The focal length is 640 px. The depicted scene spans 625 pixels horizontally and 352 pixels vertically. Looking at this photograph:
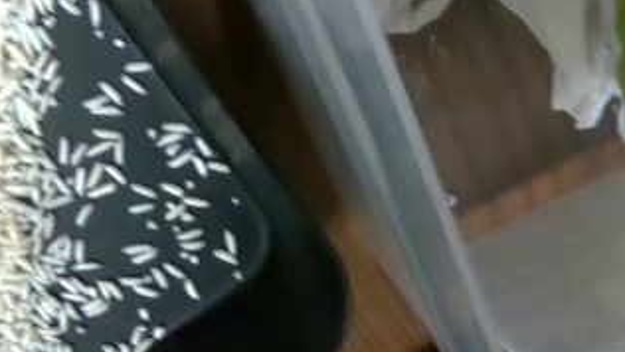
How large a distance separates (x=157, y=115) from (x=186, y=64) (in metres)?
0.014

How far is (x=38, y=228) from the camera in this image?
0.153 metres

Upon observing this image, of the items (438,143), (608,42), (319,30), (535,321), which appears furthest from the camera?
(535,321)

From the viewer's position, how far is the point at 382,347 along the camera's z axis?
197 millimetres

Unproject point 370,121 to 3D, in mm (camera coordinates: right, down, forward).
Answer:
(15, -14, 171)

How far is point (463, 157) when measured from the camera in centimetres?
18.3

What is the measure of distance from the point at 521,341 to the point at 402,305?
0.154 ft

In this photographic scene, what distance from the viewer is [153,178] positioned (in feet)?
0.518

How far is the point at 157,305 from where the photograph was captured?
16.9 centimetres

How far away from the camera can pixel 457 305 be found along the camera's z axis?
19.8cm

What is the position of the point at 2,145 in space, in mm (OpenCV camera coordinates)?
(-71, -7, 145)

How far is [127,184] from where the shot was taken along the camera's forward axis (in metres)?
0.156

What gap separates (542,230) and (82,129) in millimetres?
137

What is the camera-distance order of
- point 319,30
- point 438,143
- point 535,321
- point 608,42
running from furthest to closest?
point 535,321
point 438,143
point 319,30
point 608,42

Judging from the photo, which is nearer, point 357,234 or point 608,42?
point 608,42

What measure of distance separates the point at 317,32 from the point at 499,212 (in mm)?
79

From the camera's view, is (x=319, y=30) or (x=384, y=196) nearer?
(x=319, y=30)

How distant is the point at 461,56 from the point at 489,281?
0.071 meters

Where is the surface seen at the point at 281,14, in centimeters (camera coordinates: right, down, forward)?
(-0.8, -3.9, 15.7)

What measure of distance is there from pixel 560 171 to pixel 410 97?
56mm

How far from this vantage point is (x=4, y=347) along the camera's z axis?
0.525ft

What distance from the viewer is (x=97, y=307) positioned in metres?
0.164

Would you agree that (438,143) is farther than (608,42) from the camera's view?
Yes
